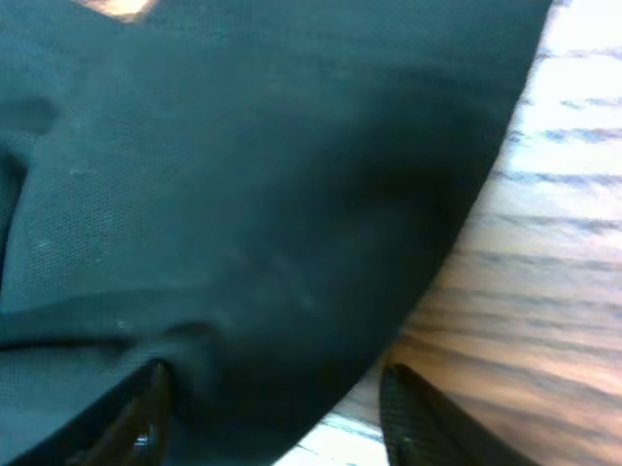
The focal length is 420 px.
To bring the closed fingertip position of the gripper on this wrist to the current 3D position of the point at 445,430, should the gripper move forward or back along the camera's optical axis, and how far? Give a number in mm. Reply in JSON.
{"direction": "back", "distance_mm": 30}

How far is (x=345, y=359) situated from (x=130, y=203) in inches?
2.70

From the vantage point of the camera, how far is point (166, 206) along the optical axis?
0.11 meters

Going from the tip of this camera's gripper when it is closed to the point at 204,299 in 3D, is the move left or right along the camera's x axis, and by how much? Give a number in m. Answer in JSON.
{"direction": "left", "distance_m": 0.019}

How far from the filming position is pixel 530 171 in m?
0.09

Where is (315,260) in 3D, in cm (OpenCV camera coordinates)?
(0.1, 0.7, 10.0)

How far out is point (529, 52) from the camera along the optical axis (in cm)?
9.0

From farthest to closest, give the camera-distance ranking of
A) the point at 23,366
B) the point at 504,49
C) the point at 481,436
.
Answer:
the point at 23,366 → the point at 504,49 → the point at 481,436

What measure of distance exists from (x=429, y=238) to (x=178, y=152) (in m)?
0.07

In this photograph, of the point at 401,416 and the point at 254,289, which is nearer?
the point at 401,416

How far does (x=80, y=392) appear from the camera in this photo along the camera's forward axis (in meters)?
0.11

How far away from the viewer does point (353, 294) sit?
3.91 inches

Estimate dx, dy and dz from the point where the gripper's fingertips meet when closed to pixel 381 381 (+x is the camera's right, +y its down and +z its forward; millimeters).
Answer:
(25, -1, 2)

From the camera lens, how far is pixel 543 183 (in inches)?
3.66

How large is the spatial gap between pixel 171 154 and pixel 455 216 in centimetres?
7.1

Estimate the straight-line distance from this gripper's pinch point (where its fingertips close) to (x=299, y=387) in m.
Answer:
0.01

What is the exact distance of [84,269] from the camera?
0.371 feet

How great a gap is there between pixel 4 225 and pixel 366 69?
11.3cm

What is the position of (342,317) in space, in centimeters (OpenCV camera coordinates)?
(0.7, 2.0, 10.0)

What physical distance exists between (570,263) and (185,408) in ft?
0.31

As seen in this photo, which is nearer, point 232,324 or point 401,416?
point 401,416

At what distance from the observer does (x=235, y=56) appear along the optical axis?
0.10 meters

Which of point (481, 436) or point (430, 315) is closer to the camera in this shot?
point (481, 436)

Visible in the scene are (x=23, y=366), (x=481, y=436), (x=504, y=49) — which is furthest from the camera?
(x=23, y=366)

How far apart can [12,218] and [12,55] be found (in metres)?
0.05

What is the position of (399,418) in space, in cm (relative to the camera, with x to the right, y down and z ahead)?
(1.7, 3.6, 8.3)

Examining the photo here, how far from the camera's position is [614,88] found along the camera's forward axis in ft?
0.29
